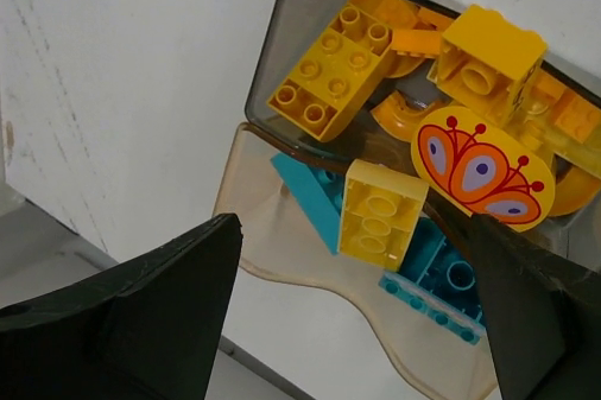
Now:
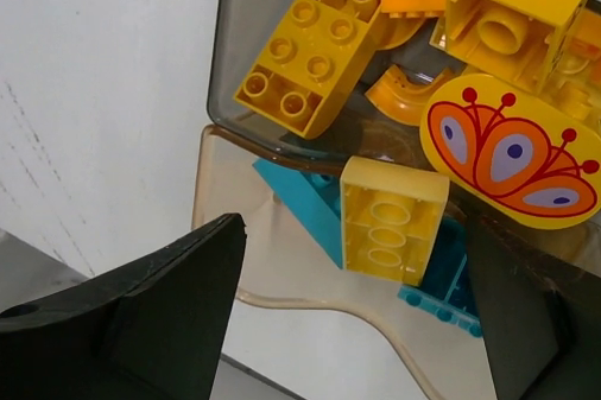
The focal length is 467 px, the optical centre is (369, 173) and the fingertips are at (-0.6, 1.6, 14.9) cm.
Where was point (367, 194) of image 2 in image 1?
[365, 189]
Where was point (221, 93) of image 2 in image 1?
[257, 98]
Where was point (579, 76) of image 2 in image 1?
[540, 116]
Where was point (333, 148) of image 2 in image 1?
[339, 152]
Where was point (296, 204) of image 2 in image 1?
[301, 195]
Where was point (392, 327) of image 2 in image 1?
[371, 307]
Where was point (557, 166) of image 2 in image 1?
[513, 184]
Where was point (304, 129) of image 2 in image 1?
[320, 134]
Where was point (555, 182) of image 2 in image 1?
[510, 196]
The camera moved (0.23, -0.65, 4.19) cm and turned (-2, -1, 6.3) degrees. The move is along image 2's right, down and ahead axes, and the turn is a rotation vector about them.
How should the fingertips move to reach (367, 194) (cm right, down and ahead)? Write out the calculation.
Same point in image 1: (365, 189)
Lens distortion: small
Without the rotation = (365, 189) rotated by (2, 1, -6.3) degrees = (374, 173)
Disparity in y = 173 - 194 = -21 px
Pixels from centre = 173 - 173 = 0 px
Depth = (focal length * move down - pixels from centre * move ahead) / disparity = (467 * (-0.65) - 0 * 4.19) / (-21) = (-303.55 - 0) / (-21) = -303.55 / (-21) = 14.5 cm
Right of the camera = (x - centre x) * depth / focal length = (367 - 369) * 14.5 / 467 = -0.1 cm
Down from the camera = (y - centre y) * depth / focal length = (194 - 173) * 14.5 / 467 = 0.7 cm
From the fingertips = (right, down, depth) - fingertips = (-0.1, 0.7, 14.5) - (-0.6, 1.6, 14.9) = (0.5, -0.9, -0.4) cm
Would the fingertips close on that exact spot? yes
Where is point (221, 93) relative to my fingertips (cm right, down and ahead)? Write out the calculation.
Same point in image 1: (257, 98)
Lens distortion: small
Without the rotation = (257, 98) rotated by (2, 1, -6.3) degrees = (257, 94)
Disparity in x = 257 - 221 = 36 px
Pixels from centre = 257 - 369 = -112 px
Depth = (focal length * move right - pixels from centre * move ahead) / disparity = (467 * 0.23 - (-112) * 4.19) / 36 = (107.41 - (-469.28)) / 36 = 576.69 / 36 = 16.0 cm
Right of the camera = (x - centre x) * depth / focal length = (221 - 369) * 16.0 / 467 = -5.1 cm
Down from the camera = (y - centre y) * depth / focal length = (93 - 173) * 16.0 / 467 = -2.7 cm
From the fingertips = (right, down, depth) - fingertips = (-5.1, -2.7, 16.0) - (-0.6, 1.6, 14.9) = (-4.5, -4.3, 1.1) cm
Would the fingertips close on that exact spot? no
